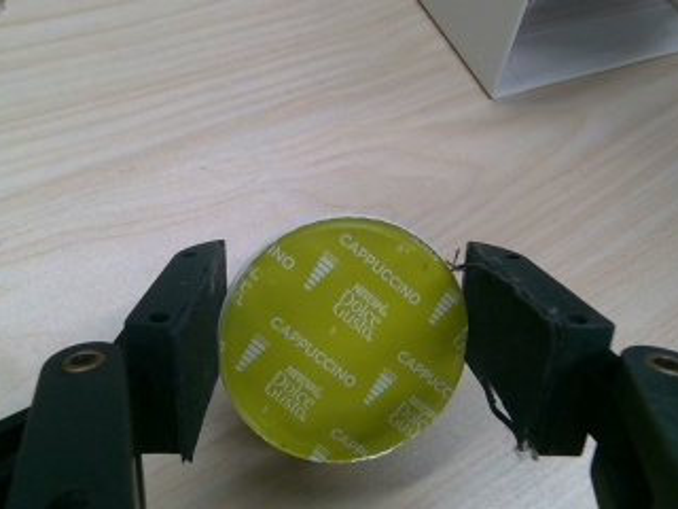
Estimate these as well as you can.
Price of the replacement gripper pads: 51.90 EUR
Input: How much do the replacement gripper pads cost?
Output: The replacement gripper pads cost 51.90 EUR.
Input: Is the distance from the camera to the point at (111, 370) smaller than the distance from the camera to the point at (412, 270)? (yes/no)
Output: Yes.
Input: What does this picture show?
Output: A coffee capsule with a yellow-green printed lid sits between two black gripper fingers above a pale wooden surface.
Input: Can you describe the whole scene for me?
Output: Two dark gripper fingers reach in from the left and right, with a round yellow-green Nescafé Dolce Gusto cappuccino capsule between them. Beneath is a light surface with a wood-grain pattern. Part of a white, open box-like object is visible at the top right.
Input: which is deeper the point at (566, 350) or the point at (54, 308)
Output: The point at (54, 308).
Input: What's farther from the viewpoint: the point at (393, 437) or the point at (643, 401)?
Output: The point at (393, 437).
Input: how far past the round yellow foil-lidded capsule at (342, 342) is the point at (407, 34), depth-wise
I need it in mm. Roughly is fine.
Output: 110 millimeters.
